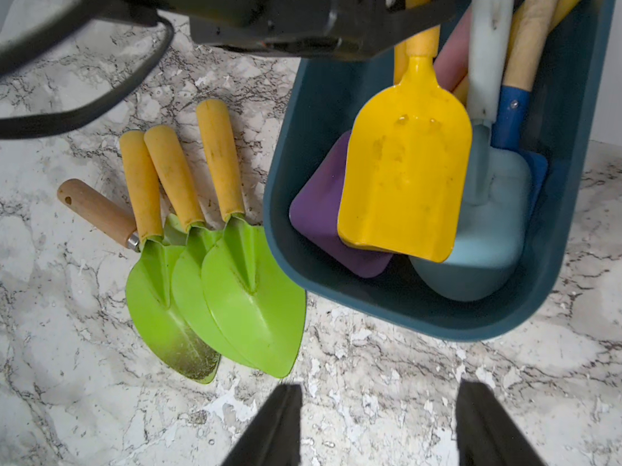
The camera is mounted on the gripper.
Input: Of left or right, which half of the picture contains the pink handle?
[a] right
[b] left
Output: [a] right
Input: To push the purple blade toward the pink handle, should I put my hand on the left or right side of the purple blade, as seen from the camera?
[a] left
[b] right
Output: [a] left
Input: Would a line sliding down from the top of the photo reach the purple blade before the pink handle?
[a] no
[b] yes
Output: [a] no
